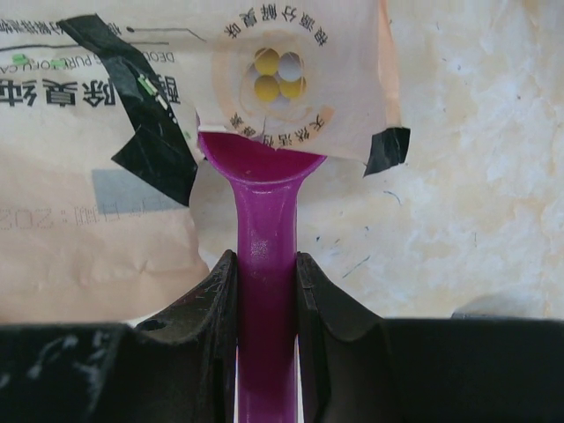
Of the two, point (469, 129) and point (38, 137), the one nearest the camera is point (38, 137).
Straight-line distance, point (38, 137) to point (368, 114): twelve centimetres.
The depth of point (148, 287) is thirteen centimetres.
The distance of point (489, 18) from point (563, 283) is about twenty-four centimetres.
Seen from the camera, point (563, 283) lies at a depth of thirty-one centimetres.
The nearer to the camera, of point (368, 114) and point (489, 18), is point (368, 114).
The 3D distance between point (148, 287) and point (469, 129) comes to twenty-two centimetres.
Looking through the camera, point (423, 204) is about twenty-four centimetres away.
